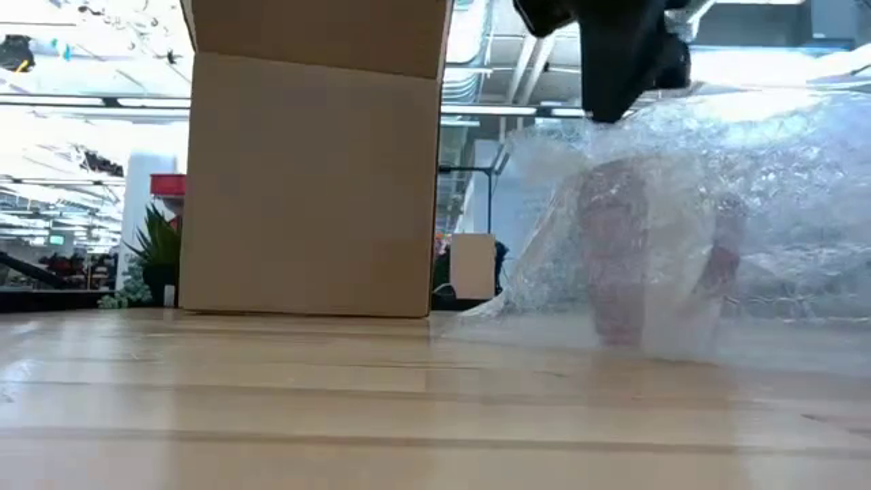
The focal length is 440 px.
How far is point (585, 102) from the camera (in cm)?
26.3
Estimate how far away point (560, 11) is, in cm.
32.5
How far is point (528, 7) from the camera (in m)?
0.321
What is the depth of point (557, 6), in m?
0.320
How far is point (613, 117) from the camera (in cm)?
27.5
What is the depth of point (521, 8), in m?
0.324
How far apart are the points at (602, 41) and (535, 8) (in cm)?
8.7
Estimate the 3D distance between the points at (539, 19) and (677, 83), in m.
0.115
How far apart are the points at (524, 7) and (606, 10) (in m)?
0.077
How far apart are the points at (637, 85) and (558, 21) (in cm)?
9.5
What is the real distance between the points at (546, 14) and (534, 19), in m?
0.009
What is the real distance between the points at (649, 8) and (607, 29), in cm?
2.3
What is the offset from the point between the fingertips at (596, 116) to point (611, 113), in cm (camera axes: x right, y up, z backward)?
1.0, 0.3, -0.3
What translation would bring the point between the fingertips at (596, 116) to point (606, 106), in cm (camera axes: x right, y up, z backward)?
0.8, 0.8, -0.7
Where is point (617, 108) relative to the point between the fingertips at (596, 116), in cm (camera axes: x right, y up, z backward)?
1.3, 0.6, -0.2
